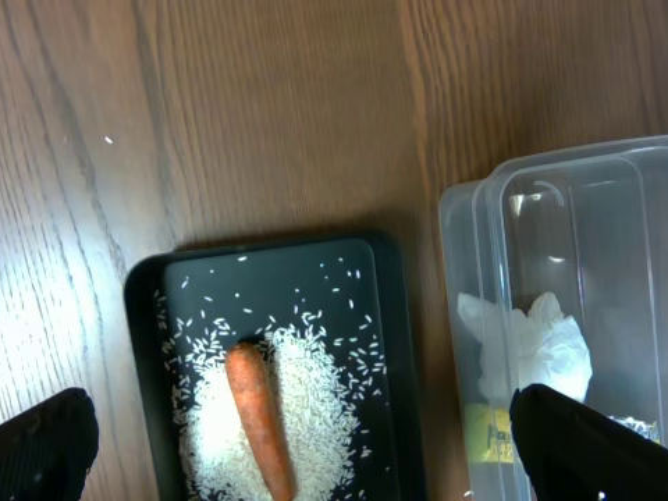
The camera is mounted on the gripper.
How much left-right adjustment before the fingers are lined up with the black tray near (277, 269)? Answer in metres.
left 0.017
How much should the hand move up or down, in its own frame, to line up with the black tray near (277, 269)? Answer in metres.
down 0.089
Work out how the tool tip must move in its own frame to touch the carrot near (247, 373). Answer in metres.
left 0.037, then down 0.145, then forward 0.177
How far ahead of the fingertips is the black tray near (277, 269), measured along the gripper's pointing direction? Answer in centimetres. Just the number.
22.7
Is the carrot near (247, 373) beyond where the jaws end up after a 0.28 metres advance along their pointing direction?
Nope.
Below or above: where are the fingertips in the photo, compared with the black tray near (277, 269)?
Below.
